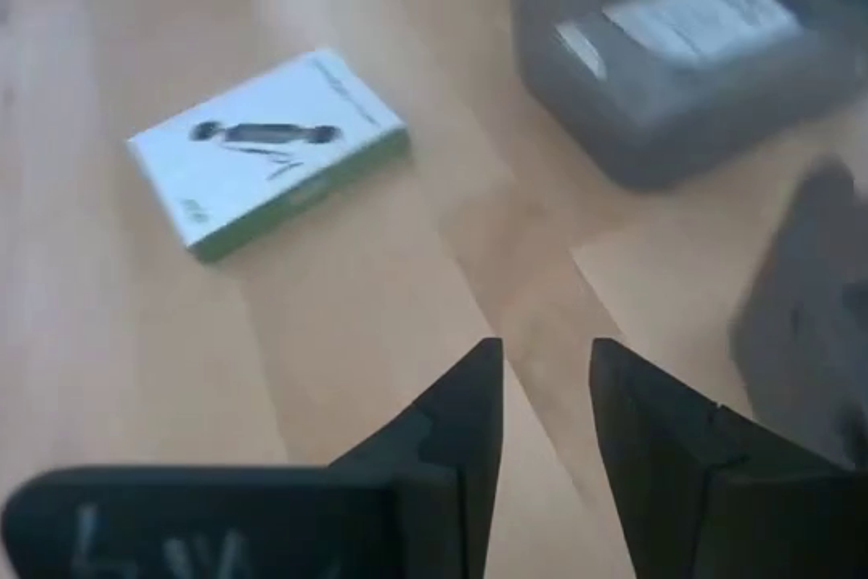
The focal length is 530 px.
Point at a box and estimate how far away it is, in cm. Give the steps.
Position in the image: (249, 155)
Edges: (163, 204), (369, 89)
Apparent size = √((369 - 163)² + (204 - 89)²) = 236 px
Real size ≈ 11.4 cm
Distance = focal length · real size / apparent size = 530 · 11.4 / 236 = 25.6 cm
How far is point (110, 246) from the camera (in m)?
0.249
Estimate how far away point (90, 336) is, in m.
0.225
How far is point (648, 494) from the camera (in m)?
0.080
